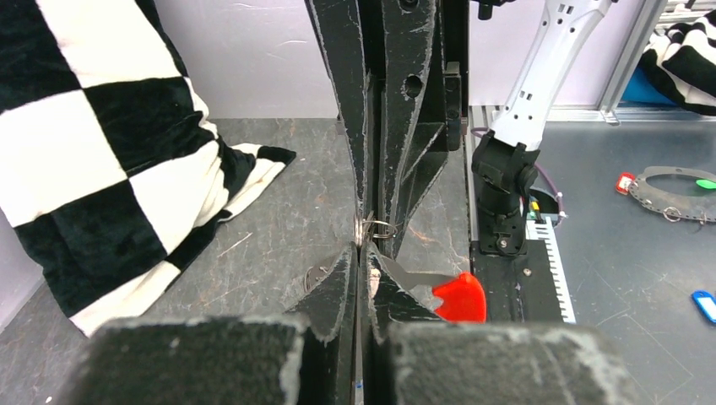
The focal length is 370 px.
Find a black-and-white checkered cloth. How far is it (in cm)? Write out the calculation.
Position in the image: (125, 179)
Endpoints: (7, 216), (179, 57)
Size in the image = √((179 - 7)² + (216 - 57)²) = 234 px
Actual size ≈ 34.0 cm
Distance = focal length · actual size / size in the image = 370 · 34.0 / 234 = 53.8 cm
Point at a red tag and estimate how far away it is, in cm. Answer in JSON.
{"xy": [627, 177], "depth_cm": 63.1}
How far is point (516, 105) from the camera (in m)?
0.48
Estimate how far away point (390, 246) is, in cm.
16.6
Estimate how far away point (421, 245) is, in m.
0.59
